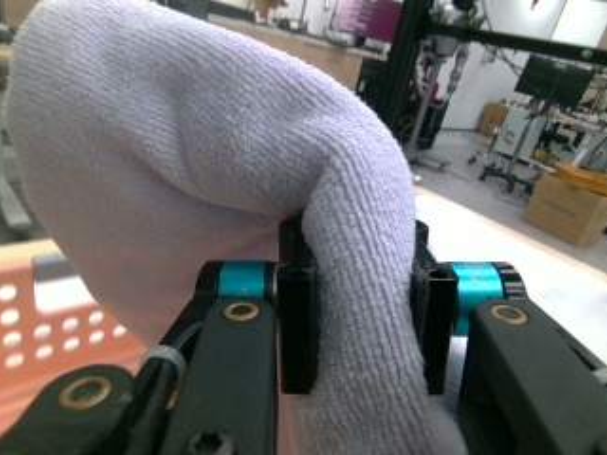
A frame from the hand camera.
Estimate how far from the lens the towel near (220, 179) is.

around 9.0 centimetres

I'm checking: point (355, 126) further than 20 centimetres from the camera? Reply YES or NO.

NO

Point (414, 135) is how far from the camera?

around 380.6 centimetres

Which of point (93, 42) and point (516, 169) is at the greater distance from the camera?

point (516, 169)

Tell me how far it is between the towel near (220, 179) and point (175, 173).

around 1.2 centimetres

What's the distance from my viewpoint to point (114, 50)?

around 8.9 centimetres

